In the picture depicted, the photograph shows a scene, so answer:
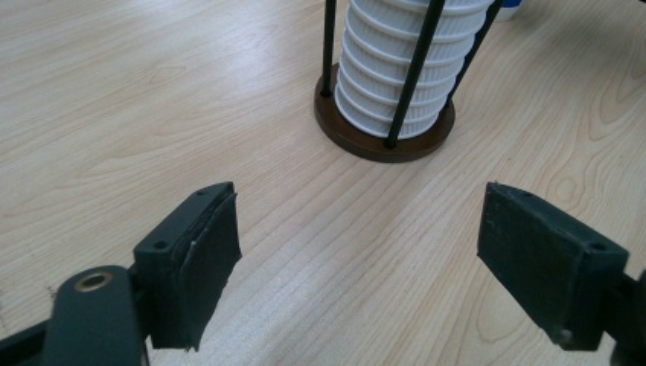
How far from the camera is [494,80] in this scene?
11.67 inches

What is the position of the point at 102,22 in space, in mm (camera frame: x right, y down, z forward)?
(-201, -147, 298)

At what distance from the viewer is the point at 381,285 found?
183 millimetres

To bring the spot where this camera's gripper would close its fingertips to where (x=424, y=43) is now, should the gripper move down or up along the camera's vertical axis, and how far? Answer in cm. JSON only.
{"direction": "up", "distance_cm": 7.5}

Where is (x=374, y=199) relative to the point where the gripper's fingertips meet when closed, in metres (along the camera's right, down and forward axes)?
(0.023, 0.003, 0.101)

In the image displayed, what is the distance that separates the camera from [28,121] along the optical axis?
0.23 metres

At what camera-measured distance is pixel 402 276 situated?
18.7 centimetres

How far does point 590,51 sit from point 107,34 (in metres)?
0.47

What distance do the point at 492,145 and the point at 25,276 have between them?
12.01 inches

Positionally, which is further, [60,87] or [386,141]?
[60,87]

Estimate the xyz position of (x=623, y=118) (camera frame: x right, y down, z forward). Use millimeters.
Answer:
(257, -56, 281)

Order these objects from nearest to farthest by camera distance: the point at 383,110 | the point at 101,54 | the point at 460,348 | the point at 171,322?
the point at 171,322 → the point at 460,348 → the point at 383,110 → the point at 101,54

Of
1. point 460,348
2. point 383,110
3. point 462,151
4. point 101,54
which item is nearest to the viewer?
point 460,348

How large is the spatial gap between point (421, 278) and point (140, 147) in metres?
0.20

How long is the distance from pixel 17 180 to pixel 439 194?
0.875ft

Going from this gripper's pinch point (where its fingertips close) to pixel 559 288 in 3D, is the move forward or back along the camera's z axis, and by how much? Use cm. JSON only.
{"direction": "back", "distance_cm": 4.5}

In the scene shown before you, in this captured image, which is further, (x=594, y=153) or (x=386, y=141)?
(x=594, y=153)

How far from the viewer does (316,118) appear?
0.822 ft

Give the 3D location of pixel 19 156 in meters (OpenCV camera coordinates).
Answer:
(-0.196, -0.017, 0.211)

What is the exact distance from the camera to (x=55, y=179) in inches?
8.04

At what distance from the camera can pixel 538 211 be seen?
0.08 m

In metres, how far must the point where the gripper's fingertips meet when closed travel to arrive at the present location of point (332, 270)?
0.08

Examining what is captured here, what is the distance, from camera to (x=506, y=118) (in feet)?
0.88

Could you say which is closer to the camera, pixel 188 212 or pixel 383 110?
pixel 188 212

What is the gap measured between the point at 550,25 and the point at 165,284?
452 millimetres

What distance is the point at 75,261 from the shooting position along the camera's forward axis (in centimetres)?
17.7

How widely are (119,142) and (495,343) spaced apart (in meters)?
0.26
